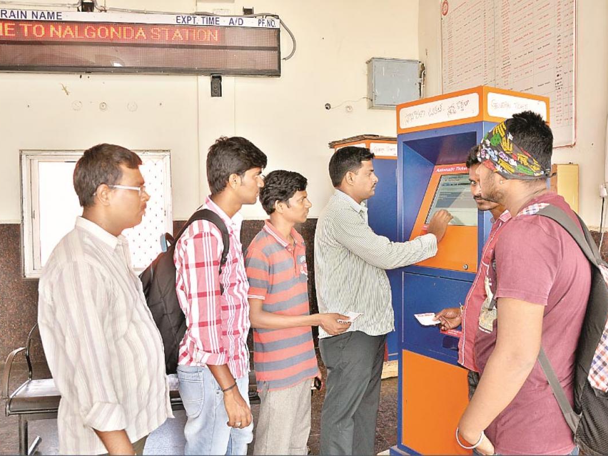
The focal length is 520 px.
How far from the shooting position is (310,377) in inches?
86.7

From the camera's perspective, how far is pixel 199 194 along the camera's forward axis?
15.8ft

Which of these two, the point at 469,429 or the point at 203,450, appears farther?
the point at 203,450

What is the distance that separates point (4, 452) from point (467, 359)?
2.72 meters

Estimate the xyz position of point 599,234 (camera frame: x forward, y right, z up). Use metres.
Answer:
(2.88, 1.63, -0.04)

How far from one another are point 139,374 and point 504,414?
1.01 m

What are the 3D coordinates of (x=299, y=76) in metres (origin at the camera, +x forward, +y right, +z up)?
(4.97, -0.04, 1.44)

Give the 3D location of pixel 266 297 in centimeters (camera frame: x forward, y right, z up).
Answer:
(220, -16, -29)

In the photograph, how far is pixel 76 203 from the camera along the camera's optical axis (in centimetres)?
471

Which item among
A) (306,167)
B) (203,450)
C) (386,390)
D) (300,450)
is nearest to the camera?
(203,450)

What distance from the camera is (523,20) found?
138 inches

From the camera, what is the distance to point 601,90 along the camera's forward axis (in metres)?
2.93

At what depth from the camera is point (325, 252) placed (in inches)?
102

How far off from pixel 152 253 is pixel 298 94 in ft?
6.69

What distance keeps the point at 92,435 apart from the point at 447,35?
4.30 metres

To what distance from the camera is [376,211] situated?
4161 mm

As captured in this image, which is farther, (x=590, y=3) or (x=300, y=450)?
(x=590, y=3)

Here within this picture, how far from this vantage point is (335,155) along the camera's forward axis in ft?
8.85

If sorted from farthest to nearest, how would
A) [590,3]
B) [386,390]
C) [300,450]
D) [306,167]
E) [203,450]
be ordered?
1. [306,167]
2. [386,390]
3. [590,3]
4. [300,450]
5. [203,450]

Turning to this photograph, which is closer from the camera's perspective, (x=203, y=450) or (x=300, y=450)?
(x=203, y=450)

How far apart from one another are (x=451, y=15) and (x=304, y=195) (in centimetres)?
296

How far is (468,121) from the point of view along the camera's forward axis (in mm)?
2287

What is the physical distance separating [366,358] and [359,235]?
59 centimetres
